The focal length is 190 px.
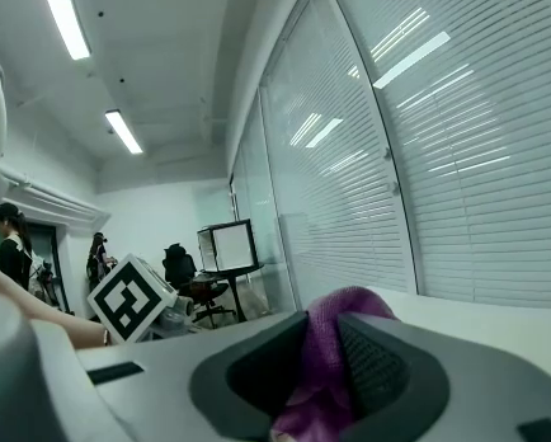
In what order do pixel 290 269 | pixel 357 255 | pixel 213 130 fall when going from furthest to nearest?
pixel 213 130, pixel 290 269, pixel 357 255

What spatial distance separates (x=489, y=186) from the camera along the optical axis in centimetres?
24.2

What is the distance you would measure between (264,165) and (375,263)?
4.377ft

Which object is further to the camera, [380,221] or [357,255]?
[357,255]

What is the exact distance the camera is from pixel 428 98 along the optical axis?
0.334 m

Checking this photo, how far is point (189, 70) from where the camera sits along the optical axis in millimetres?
2377

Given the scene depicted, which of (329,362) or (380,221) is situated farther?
(380,221)

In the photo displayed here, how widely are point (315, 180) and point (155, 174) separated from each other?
4395mm

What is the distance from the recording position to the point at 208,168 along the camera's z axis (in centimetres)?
447.6

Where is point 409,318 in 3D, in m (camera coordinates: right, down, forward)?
(0.298, 0.232, 0.346)

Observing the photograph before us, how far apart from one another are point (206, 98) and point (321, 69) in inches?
115.56

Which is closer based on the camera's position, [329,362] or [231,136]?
[329,362]

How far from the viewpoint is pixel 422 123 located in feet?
1.212

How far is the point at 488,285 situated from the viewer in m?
0.259

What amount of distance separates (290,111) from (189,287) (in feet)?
7.455

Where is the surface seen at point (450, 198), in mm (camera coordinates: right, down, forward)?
(412, -54, 338)

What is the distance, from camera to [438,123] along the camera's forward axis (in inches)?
12.85

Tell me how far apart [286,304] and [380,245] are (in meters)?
1.379

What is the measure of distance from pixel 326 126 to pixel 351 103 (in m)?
0.175

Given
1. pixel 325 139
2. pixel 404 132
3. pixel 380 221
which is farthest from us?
pixel 325 139

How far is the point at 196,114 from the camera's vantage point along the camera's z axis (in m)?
3.473

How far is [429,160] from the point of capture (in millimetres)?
371

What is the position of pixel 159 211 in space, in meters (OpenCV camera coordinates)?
(-2.538, -0.196, 4.064)
